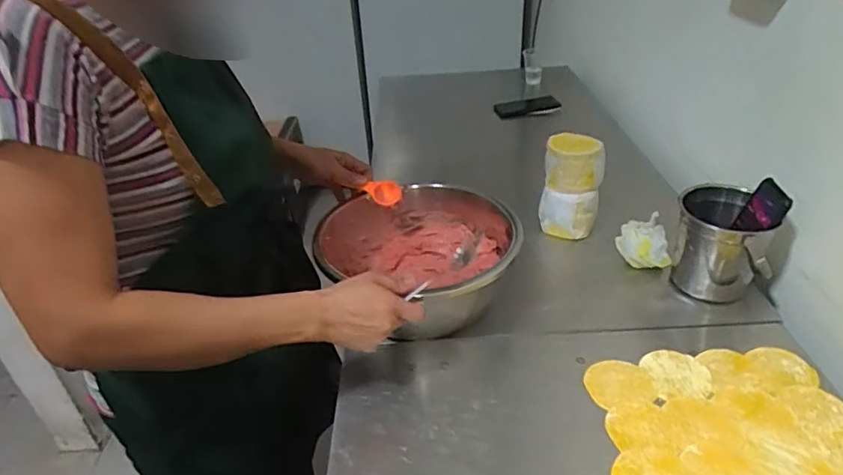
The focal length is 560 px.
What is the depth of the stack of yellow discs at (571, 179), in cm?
98.5
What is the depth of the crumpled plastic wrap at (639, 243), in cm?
88.6
